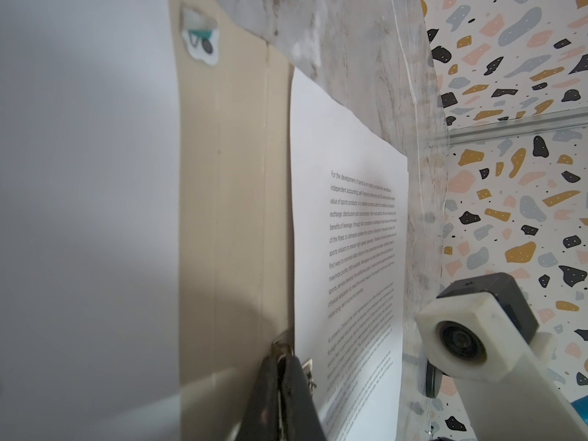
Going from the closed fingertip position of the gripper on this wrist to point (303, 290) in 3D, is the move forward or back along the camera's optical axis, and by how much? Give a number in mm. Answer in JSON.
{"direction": "forward", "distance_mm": 20}

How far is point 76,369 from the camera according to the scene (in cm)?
4.9

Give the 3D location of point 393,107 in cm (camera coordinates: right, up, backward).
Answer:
(9.2, 9.8, -24.0)

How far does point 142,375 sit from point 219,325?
0.077 feet

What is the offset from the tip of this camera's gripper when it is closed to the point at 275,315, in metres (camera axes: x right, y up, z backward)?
(-0.003, 0.019, -0.006)

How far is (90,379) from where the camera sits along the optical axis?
0.051m

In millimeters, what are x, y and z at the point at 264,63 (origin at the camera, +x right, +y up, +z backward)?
(-11, 55, -95)

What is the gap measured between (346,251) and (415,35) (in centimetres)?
28.3

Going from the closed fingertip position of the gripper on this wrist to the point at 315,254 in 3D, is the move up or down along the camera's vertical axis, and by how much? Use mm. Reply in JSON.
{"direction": "up", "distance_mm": 39}

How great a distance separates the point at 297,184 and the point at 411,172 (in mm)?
250

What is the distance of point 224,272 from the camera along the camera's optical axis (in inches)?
3.08

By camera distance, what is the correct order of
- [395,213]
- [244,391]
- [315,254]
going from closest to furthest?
[244,391]
[315,254]
[395,213]

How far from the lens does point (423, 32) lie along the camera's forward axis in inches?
13.30

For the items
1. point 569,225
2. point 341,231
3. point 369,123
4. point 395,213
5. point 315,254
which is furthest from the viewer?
point 569,225

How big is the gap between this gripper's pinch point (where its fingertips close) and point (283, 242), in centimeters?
4.7

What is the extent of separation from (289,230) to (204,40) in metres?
0.067

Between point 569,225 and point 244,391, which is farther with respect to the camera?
point 569,225

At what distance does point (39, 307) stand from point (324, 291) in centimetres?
10.7

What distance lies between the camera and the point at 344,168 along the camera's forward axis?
0.147 meters

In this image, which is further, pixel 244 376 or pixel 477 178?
pixel 477 178

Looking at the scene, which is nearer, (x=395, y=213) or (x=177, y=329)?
(x=177, y=329)

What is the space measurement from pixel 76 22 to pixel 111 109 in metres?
0.015

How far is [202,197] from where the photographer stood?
7.2 cm

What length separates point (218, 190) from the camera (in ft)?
0.251

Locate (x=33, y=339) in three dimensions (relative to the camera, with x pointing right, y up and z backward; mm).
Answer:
(-50, -21, -44)

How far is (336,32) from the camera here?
0.469ft

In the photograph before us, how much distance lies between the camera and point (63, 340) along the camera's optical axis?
0.155 feet
